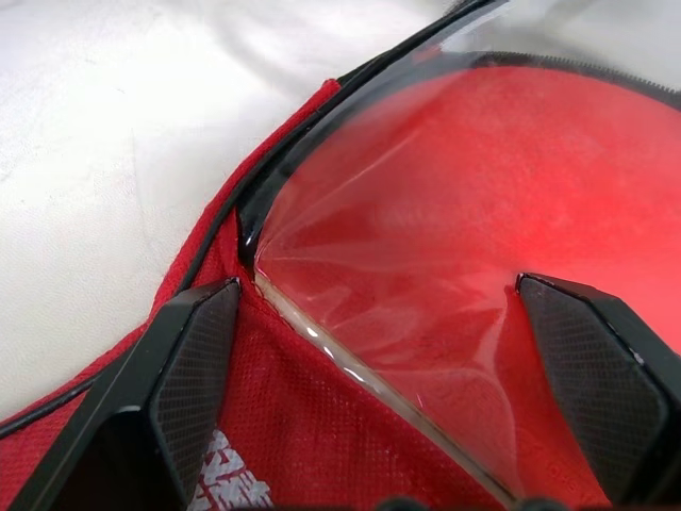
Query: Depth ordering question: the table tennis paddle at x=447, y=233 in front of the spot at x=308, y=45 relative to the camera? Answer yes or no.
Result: Yes
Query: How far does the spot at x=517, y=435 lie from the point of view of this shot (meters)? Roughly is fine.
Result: Its depth is about 0.09 m.
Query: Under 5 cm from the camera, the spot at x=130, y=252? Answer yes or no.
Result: No
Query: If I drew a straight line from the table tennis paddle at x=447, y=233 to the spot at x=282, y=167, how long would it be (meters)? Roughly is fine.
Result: 0.05 m or so.
